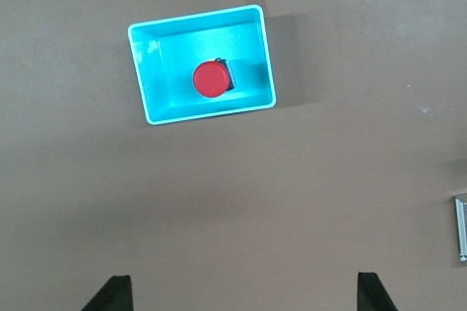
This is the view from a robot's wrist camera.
[request] What is the current distance between the fingertips and the red button? No need to be exact.
[reply] 27 cm
